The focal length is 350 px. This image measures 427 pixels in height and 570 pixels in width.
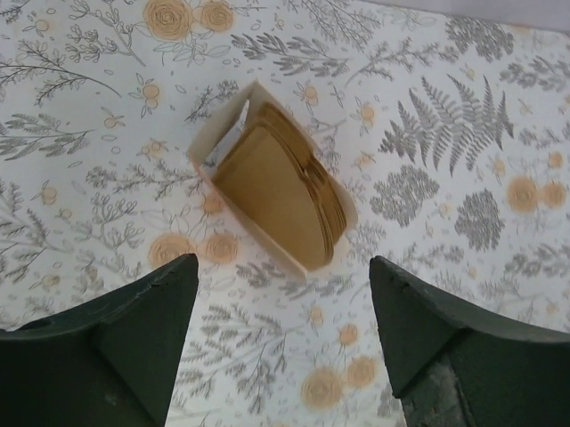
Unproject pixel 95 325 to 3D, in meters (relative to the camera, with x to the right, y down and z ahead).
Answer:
(-0.039, 0.022, 0.071)

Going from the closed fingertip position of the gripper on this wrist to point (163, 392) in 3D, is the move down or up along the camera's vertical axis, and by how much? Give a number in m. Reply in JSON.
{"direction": "down", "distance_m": 0.037}

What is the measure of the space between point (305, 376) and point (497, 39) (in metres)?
0.39

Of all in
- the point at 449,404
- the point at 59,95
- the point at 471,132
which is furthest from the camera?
the point at 471,132

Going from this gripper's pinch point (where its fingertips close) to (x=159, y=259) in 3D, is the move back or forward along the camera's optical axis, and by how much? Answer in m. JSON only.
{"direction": "forward", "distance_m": 0.141}

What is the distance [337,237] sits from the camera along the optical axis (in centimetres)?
25.7

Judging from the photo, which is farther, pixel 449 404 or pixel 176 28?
pixel 176 28

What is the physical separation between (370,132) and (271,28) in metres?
0.13

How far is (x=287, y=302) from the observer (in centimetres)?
31.3

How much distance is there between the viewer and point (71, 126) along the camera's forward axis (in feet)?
0.91

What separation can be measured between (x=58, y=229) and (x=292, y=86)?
0.23 meters

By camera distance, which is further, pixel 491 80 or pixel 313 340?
pixel 491 80

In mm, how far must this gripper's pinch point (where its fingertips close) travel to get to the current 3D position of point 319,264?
130

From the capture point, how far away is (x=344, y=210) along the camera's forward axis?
0.24 meters

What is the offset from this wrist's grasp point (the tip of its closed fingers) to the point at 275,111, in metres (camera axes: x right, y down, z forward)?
(-0.004, -0.078, 0.045)

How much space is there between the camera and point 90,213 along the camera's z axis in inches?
11.00

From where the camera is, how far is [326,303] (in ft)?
1.05

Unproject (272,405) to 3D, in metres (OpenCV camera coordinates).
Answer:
(-0.013, 0.170, 0.310)

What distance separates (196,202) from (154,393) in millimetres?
209

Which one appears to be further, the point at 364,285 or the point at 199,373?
the point at 364,285

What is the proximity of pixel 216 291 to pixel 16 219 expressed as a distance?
0.546ft

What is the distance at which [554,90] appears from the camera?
0.37 m

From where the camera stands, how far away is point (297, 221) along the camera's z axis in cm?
23.5

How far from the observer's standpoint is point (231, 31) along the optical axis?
0.994 ft

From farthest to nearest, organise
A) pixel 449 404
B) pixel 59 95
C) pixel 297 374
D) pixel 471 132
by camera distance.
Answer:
1. pixel 471 132
2. pixel 297 374
3. pixel 59 95
4. pixel 449 404

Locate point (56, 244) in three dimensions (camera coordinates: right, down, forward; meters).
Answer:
(-0.183, 0.022, 0.274)

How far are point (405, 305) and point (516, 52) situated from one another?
15.36 inches
